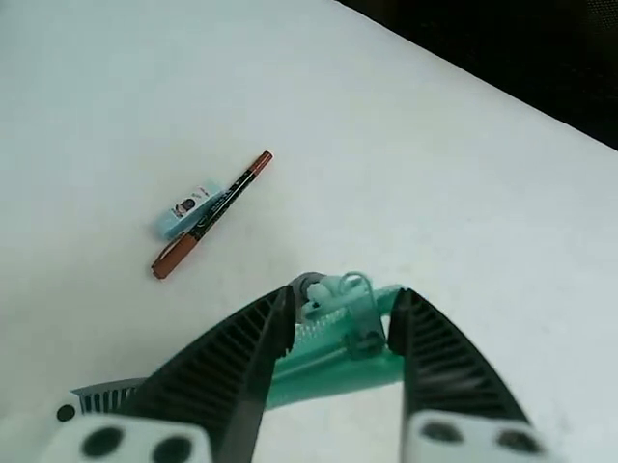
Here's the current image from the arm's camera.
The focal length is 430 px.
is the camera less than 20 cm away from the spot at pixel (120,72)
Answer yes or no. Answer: no
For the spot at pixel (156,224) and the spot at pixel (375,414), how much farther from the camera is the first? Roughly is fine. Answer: around 5 cm
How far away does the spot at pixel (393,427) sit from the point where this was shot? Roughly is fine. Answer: around 31 cm
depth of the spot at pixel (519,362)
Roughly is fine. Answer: around 33 cm
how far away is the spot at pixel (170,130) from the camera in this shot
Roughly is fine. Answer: around 40 cm
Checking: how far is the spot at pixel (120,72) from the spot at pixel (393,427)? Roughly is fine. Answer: around 40 cm
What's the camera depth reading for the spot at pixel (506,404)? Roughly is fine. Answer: around 8 cm
